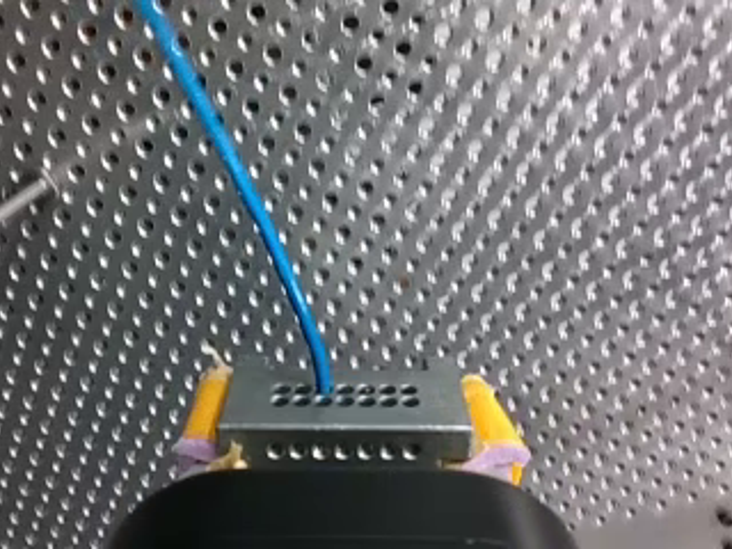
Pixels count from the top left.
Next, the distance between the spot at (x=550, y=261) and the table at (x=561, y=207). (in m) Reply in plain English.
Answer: From the spot at (x=550, y=261) to the table at (x=561, y=207) it is 0.031 meters.
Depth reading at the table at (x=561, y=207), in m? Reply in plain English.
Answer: Seen from the camera, the table at (x=561, y=207) lies at a depth of 0.361 meters.
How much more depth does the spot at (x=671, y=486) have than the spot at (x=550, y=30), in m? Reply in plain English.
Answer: How much farther the spot at (x=671, y=486) is than the spot at (x=550, y=30) from the camera: 0.105 meters.
